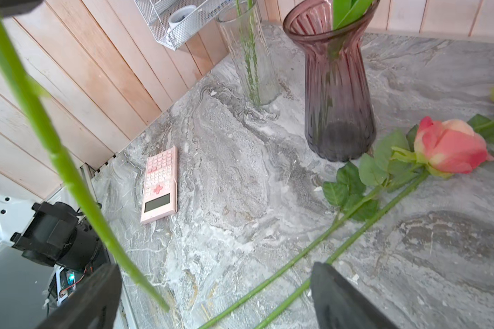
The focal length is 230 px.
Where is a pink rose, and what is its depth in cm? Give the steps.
Position in the image: (451, 145)
Endpoints: (451, 174), (456, 119)
Size in pixels = √((456 - 451)² + (174 - 119)²) = 55 px
Real size ≈ 6.3 cm
Distance = focal length · real size / size in pixels = 230 · 6.3 / 55 = 26.3 cm
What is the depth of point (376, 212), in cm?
31.8
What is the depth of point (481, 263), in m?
0.249
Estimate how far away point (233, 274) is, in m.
0.349
